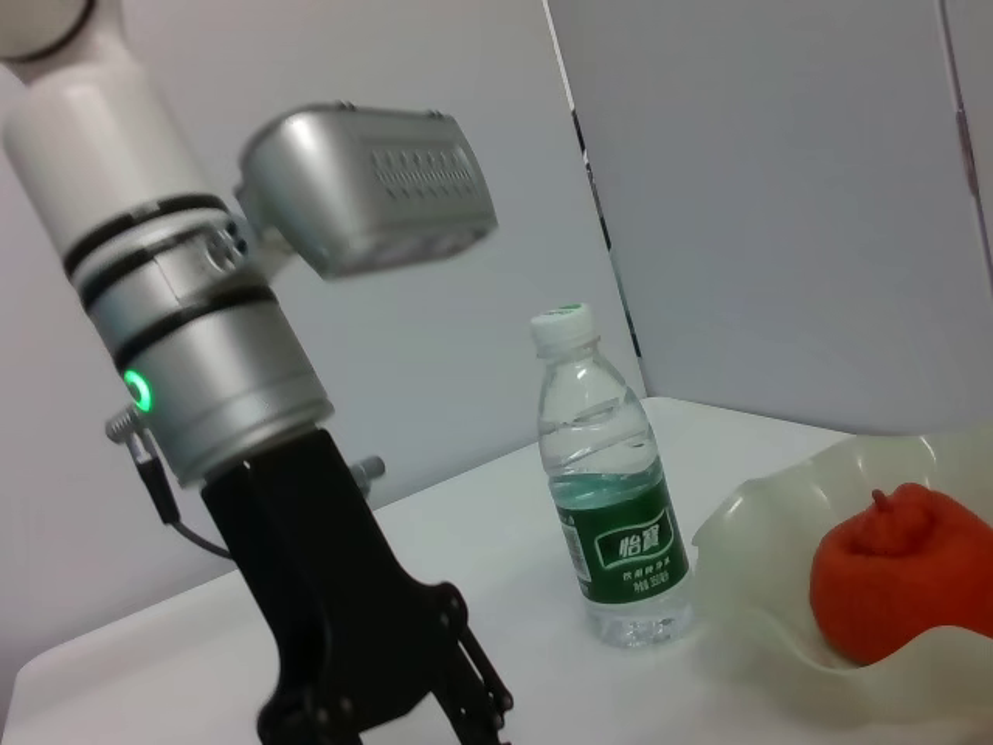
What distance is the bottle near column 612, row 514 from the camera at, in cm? 47.0 cm
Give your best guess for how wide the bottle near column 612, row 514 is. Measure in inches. 2.3 in
